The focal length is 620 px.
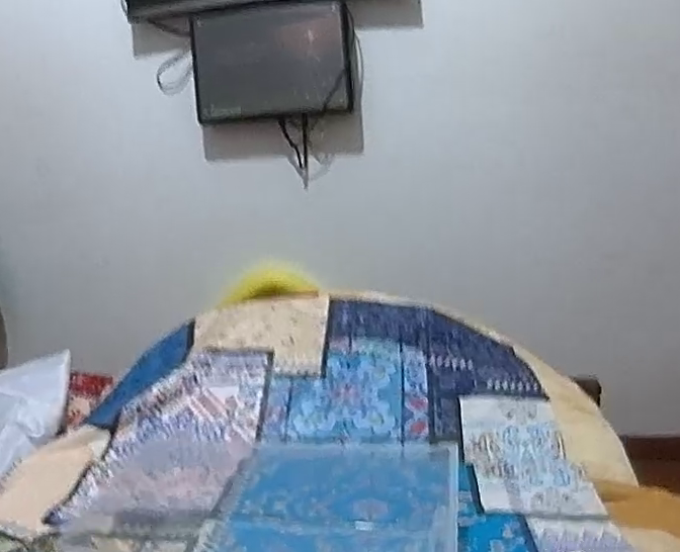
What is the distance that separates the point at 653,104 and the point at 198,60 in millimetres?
1154

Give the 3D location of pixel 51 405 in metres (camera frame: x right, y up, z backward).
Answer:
(-0.521, -0.223, -1.029)

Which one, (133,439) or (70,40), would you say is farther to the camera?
(70,40)

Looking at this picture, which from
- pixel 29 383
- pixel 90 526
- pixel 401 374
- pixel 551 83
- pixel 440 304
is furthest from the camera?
pixel 440 304

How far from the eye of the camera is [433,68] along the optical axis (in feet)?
4.937

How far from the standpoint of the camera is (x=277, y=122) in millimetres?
1579

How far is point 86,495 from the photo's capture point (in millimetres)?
562

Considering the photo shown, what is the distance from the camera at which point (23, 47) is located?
1598 mm

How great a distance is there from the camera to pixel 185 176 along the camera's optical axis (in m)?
1.635

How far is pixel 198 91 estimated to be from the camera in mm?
1503

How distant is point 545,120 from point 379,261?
57.0 cm

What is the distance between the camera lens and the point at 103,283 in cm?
172.5

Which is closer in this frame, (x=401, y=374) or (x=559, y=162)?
(x=401, y=374)

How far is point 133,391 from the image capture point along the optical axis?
2.726ft

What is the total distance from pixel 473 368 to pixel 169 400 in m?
0.379

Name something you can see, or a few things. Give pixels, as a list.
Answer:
- clear plastic box [289, 537]

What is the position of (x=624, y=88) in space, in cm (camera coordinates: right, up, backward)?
(73.4, 50.7, -145.4)

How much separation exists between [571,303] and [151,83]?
125.5cm
